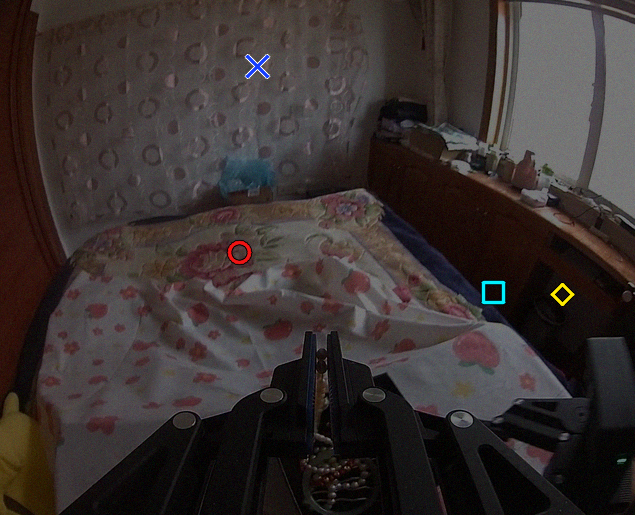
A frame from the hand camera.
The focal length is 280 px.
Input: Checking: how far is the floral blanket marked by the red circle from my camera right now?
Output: 3.4 feet
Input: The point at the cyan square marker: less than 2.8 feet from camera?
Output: no
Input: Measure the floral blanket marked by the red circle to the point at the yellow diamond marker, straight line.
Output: 5.8 feet
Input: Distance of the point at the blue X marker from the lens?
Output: 4.9 feet
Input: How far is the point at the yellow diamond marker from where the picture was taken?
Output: 3.9 feet
